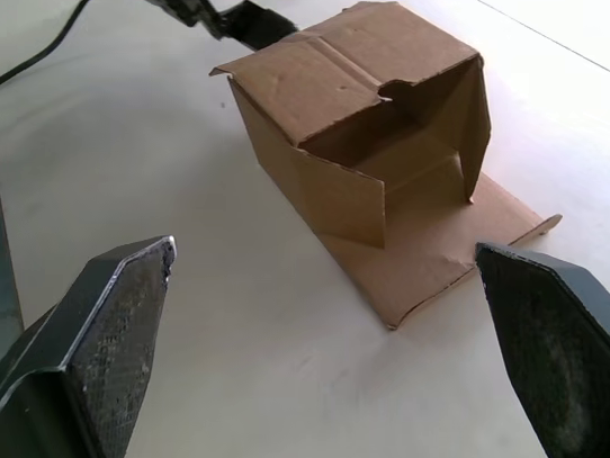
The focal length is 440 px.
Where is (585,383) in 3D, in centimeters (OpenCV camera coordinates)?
(4.2, 2.3, 6.6)

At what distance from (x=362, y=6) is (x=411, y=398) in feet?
0.665

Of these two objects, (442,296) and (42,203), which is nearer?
(442,296)

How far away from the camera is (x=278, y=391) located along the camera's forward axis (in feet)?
0.623

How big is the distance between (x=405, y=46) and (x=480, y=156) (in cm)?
6.5

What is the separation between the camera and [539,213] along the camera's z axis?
227 mm

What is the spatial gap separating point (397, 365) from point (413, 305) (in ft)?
0.092

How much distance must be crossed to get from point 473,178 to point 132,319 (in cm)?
19.5

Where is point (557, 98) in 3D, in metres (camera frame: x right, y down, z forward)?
(0.155, -0.080, 0.274)

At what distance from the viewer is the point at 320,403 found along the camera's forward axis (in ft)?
0.606

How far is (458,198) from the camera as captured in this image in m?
0.240

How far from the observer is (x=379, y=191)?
18.2 centimetres

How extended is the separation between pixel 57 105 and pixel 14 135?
4.0 cm

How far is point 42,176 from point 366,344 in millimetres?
243

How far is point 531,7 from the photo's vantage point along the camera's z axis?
1.105 feet

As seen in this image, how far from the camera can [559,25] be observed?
0.318 m

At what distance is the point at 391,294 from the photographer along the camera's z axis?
0.684 ft

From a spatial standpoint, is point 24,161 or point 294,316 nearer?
point 294,316

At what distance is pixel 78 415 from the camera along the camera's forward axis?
0.059 metres

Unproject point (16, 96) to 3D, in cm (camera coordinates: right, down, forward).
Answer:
(-23.5, -10.8, 35.2)

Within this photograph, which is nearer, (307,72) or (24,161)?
(307,72)
